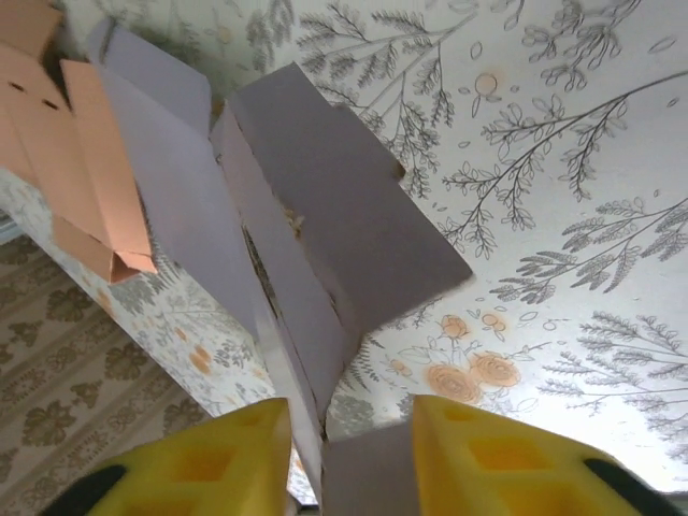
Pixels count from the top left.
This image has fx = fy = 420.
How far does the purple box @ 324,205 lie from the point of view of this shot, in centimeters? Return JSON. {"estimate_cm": 11.0}
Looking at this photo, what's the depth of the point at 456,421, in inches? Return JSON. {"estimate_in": 3.0}
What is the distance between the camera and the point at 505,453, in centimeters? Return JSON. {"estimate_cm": 7.1}
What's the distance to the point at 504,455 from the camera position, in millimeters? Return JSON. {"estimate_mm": 71}
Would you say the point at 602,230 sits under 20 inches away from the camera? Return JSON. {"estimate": true}
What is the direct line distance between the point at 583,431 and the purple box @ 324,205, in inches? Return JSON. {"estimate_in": 9.3}
